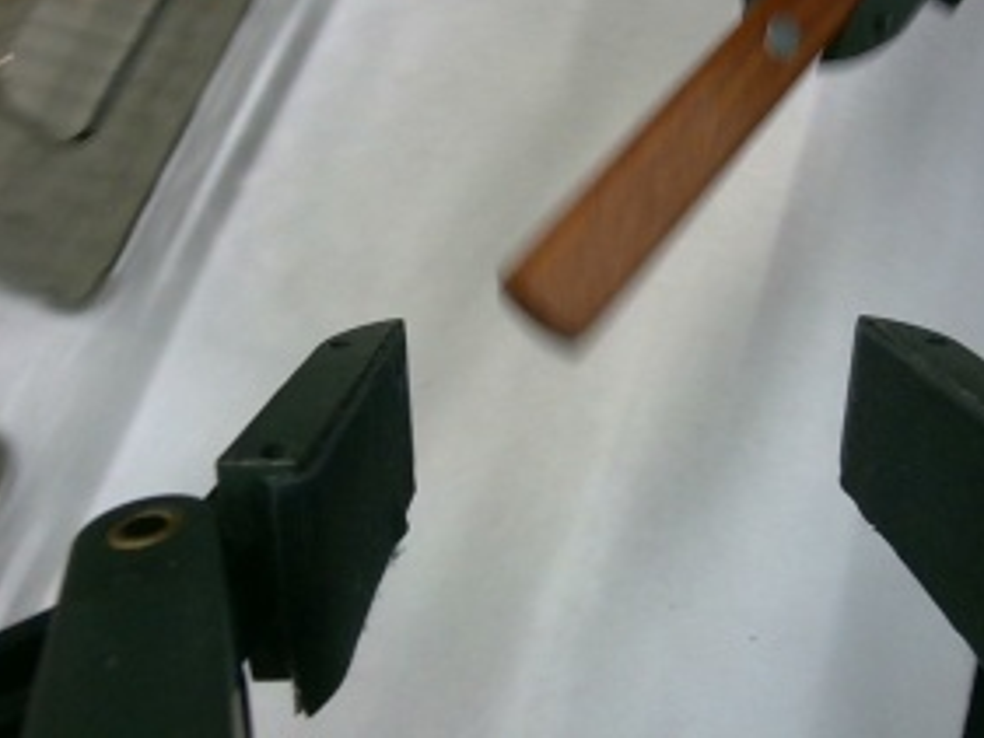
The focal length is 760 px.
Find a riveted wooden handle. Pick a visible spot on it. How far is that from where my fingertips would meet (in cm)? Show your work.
Where the fingertips would meet: pixel (635, 369), depth ≈ 11.4 cm
Riveted wooden handle: pixel (593, 246), depth ≈ 11.0 cm
Forward = object depth - fingertip depth = 11.0 - 11.4 = -0.4 cm
Right of the fingertips ≈ -0.6 cm
Down from the fingertips ≈ -1.8 cm
Straight-line distance = √(forward² + right² + down²) = √((-0.4)² + (-0.6)² + (-1.8)²) = 1.9 cm
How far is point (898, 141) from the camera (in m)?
0.21
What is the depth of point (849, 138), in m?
0.21
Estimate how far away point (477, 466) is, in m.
0.19
